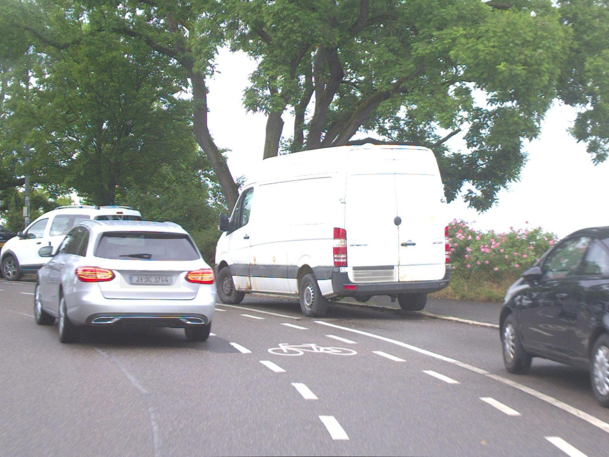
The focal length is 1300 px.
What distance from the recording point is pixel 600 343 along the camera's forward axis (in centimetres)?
1070

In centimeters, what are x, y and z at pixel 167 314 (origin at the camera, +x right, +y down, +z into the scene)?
(-150, 94, 1433)

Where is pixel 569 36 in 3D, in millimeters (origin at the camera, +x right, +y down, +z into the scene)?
(4861, -3500, 23893)

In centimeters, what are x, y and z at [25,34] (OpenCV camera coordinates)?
(-710, -490, 3323)

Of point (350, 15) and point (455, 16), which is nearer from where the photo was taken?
point (455, 16)

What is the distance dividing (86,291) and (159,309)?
0.82 meters

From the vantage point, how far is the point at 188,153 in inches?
1551

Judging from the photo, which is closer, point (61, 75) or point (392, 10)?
point (392, 10)

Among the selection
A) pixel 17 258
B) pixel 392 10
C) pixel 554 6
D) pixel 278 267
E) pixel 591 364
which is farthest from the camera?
pixel 17 258

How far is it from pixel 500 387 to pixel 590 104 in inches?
868

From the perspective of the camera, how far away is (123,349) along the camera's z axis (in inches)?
566

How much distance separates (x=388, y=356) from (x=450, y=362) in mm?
764

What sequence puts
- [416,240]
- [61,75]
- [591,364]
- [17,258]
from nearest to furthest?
1. [591,364]
2. [416,240]
3. [17,258]
4. [61,75]

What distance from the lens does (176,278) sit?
14.5 m

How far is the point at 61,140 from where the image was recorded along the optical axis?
41.0m

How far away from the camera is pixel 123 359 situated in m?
13.4

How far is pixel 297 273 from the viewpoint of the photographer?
21.0 m

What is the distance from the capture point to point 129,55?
120ft

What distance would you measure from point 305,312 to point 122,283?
6.76m

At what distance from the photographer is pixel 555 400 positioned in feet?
35.6

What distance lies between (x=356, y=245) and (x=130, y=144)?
1875 centimetres

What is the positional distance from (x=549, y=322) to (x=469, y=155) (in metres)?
20.6

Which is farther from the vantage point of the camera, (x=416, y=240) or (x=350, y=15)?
(x=350, y=15)
